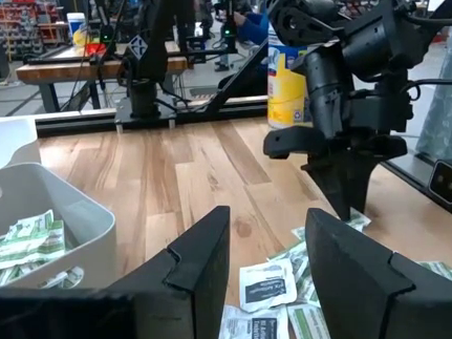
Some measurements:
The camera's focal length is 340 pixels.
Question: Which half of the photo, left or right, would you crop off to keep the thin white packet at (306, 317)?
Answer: left

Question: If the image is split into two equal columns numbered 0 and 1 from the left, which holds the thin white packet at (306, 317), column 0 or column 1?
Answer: column 1

